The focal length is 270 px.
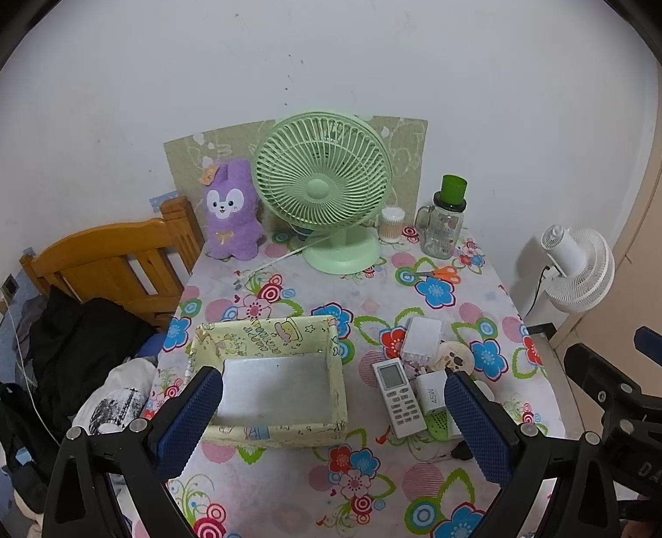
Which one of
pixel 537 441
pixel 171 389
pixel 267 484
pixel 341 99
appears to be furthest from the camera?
pixel 341 99

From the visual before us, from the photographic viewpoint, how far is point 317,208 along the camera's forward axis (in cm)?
41.0

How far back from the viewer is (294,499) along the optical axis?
0.803 ft

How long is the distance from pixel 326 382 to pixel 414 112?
558 millimetres

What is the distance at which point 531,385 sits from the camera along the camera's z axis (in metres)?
0.334

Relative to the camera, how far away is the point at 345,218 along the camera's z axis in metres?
0.426

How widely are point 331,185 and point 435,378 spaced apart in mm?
315

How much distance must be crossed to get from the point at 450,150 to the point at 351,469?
0.666m

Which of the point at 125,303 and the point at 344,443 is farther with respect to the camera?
the point at 125,303

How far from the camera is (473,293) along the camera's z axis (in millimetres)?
500

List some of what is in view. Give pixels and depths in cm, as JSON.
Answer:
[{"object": "white remote", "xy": [396, 397], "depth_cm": 33.6}, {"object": "yellow patterned fabric box", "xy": [266, 335], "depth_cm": 36.1}, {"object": "purple plush", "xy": [230, 214], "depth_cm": 53.4}, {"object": "green fan", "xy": [322, 184], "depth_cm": 37.5}, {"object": "green lid", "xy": [454, 190], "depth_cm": 47.5}, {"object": "cotton-swab jar", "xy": [391, 224], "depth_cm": 59.5}]

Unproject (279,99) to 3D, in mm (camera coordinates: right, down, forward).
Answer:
(-105, -352, 464)

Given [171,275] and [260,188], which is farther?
[171,275]

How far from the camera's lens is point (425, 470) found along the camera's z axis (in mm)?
266

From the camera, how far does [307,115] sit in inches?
12.65

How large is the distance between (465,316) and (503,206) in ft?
1.375

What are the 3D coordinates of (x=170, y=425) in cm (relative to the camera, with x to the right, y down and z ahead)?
(-5.3, 5.0, 6.5)

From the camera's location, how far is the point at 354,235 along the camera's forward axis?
0.613 meters
